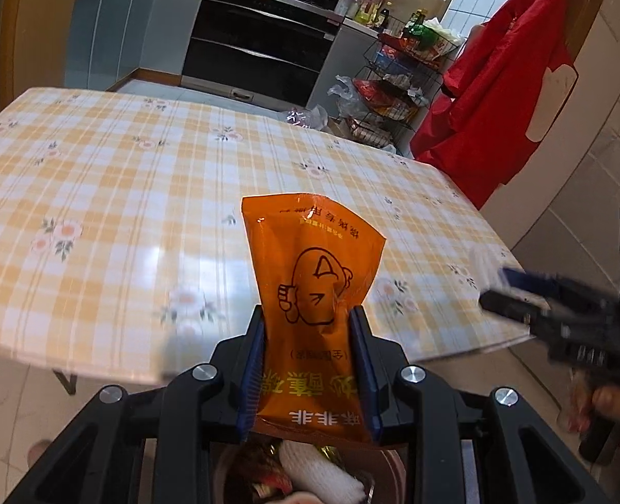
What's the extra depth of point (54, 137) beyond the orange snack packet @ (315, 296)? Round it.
0.27 m
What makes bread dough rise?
Gas released by yeast
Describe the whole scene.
A black gripper in the foreground holds an orange packet with a cartoon face on it, above a round container with things inside. Behind it is a table with a yellow and white checked cover printed with flowers. Further back are a dark-fronted appliance, a rack full of bags and other items, and a red garment hanging on the right.
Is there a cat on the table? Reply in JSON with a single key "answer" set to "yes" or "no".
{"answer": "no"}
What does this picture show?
A black gripper holds an orange packet in front of a table with a checked, floral cover.
